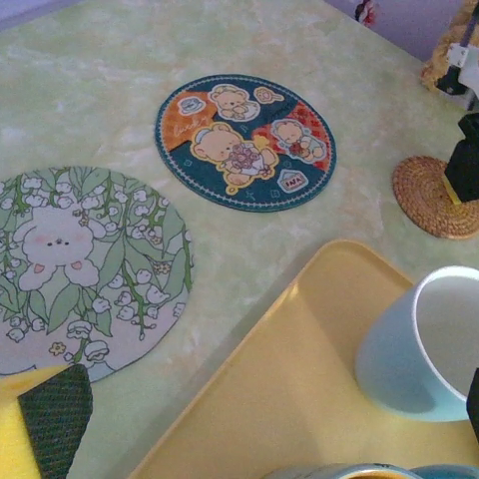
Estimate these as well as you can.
Q1. Suppose the picture is rotated 360 degrees. Which side of the gripper would the cup then be on, left or right?
A1. right

Q2. Imagine arms parked at each side of the frame. Which arm, left or right, would need to stretch less to reach the cup?
A2. right

Q3. Which half, top or bottom, does the cork coaster seen at column 423, row 197 occupy after the frame is given a three-quarter turn anticlockwise?
A3. bottom

